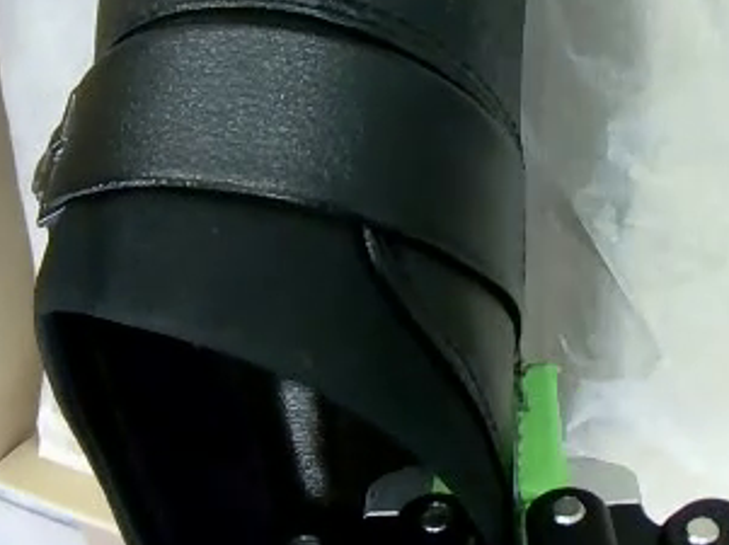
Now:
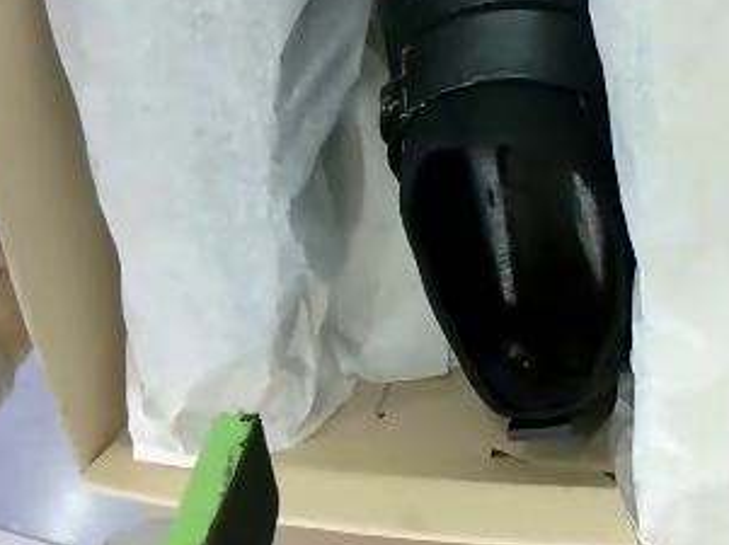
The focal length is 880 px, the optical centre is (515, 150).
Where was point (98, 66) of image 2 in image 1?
[29, 38]
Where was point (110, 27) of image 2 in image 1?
out of view
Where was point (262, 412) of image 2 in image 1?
hidden
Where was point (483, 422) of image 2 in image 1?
hidden
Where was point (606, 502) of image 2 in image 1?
out of view
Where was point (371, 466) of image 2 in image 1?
hidden
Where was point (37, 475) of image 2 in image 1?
hidden
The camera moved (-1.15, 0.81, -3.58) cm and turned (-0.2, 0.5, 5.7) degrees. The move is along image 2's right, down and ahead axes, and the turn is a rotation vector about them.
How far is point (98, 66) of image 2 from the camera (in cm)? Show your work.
Same point in image 1: (29, 38)
Lens distortion: too large to triangulate
Depth ~ 26.5 cm
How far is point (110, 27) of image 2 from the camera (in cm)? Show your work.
Same point in image 1: out of view, so can't triangulate
Depth ~ 25.9 cm
